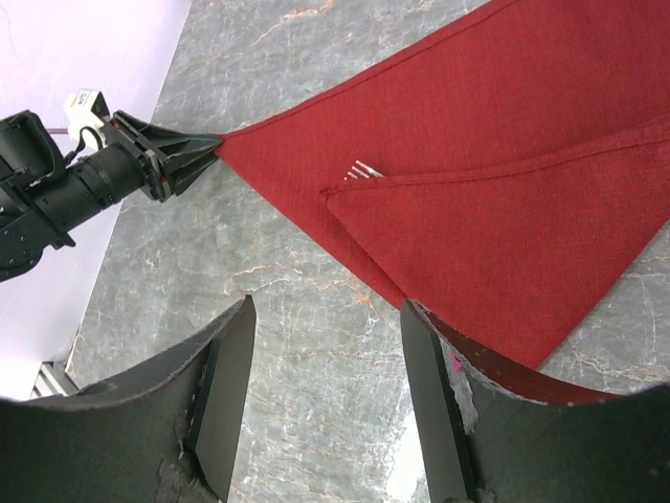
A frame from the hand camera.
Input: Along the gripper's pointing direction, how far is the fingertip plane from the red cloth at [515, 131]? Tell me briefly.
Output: Roughly 195 mm.
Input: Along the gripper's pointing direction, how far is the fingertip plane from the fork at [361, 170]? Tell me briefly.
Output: Roughly 233 mm.
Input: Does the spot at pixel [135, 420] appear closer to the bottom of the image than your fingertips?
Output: Yes.
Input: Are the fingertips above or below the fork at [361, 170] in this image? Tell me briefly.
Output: In the image, the fingertips are below the fork at [361, 170].
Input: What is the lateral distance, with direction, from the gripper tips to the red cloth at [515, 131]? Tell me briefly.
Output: Best guess: 146 mm to the right.
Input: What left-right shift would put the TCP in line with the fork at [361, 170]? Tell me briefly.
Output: Close to 31 mm to the right.
